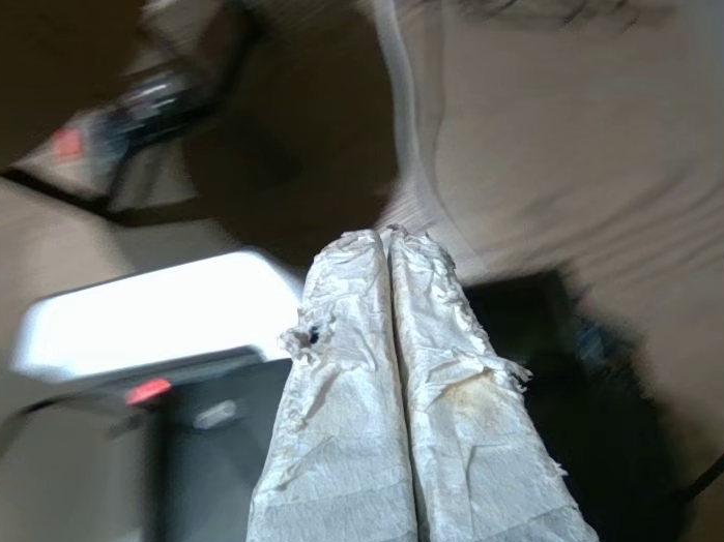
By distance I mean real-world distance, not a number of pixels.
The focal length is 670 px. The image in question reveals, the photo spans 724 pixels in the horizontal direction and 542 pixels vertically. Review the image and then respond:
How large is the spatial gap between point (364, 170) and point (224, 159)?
0.714 feet

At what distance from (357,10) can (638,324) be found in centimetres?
55.9

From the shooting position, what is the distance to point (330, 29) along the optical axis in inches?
37.24

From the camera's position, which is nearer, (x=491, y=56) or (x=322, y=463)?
(x=322, y=463)

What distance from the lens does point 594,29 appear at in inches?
33.18

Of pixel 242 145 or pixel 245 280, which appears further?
pixel 242 145

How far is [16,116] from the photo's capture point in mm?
465

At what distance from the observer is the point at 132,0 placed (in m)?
0.48

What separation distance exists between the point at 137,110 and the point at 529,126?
23.42 inches

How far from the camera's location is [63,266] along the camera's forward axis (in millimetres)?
1024

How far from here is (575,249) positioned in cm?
83.4

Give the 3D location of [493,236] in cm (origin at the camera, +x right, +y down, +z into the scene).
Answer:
(16.4, -4.3, 85.7)

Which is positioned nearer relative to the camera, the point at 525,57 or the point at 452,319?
the point at 452,319

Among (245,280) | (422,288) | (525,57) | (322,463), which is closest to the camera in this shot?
(322,463)

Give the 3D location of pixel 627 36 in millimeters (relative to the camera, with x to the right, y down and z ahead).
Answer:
(320, -285, 832)

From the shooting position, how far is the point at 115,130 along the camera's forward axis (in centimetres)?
103.7

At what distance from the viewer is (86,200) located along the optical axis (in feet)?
2.95

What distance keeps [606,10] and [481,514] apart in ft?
2.91

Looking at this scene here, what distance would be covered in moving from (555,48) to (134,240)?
65.2 centimetres

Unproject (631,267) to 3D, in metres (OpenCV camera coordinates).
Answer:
(0.322, -0.003, 0.817)

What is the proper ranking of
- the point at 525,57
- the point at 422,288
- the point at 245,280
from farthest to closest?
the point at 525,57, the point at 245,280, the point at 422,288

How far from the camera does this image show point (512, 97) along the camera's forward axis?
2.830 ft

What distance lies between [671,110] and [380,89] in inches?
14.25
